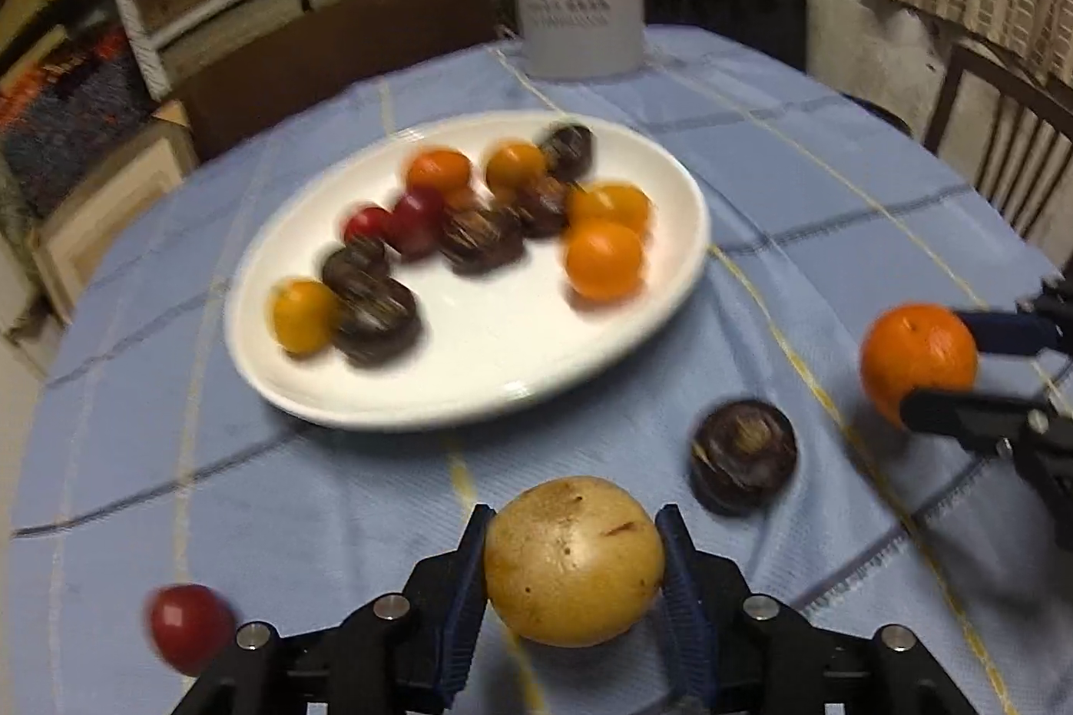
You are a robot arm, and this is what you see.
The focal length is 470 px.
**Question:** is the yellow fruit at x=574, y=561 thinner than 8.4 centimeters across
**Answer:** Yes

